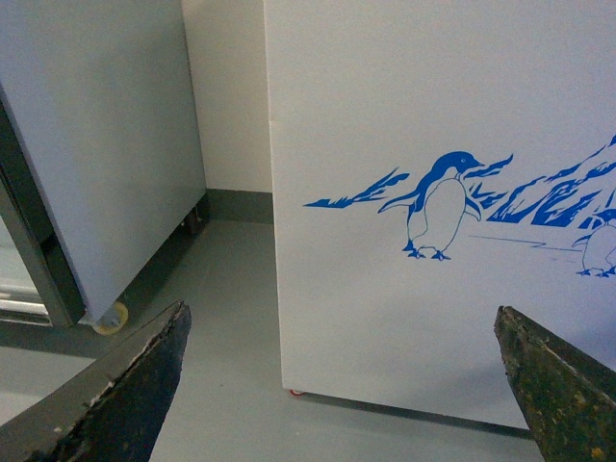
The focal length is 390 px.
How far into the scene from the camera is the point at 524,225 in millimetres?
383

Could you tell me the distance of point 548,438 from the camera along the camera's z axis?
0.264ft

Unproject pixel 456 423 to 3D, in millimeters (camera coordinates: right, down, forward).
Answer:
(239, 301, 612)

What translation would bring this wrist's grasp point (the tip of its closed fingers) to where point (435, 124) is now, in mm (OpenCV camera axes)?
(109, -124, 250)

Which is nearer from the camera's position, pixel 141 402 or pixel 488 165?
pixel 141 402

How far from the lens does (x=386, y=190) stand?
1.288 feet

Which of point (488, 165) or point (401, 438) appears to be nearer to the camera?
point (488, 165)

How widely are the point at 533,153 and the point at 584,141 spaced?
4.1 cm

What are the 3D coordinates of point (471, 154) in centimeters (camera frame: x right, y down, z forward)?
(15.3, -7.7, 35.9)

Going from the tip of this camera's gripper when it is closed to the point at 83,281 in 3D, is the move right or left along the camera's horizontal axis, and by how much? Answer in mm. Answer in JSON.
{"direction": "left", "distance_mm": 388}

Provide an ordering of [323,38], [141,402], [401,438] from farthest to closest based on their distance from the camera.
[401,438] > [323,38] > [141,402]

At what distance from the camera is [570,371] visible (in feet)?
0.243

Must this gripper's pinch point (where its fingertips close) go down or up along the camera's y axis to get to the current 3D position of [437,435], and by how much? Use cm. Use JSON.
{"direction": "down", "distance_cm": 29.0}

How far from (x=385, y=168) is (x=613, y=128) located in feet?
0.638

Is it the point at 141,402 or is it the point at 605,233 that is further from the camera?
the point at 605,233

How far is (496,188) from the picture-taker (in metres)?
0.370

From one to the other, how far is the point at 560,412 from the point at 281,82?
343 millimetres

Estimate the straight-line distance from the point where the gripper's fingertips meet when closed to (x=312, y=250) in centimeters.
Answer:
34.8

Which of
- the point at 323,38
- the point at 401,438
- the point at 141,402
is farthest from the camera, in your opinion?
the point at 401,438

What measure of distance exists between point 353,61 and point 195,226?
2.868ft

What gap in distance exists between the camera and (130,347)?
0.078m

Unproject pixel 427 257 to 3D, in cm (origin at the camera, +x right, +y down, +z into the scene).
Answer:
(13.2, 2.3, 42.3)

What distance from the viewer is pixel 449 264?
0.422 meters

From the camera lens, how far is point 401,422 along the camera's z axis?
0.616 meters

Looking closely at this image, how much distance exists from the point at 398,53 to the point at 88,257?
0.580 m

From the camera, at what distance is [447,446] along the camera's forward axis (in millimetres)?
582

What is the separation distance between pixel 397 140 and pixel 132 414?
13.37 inches
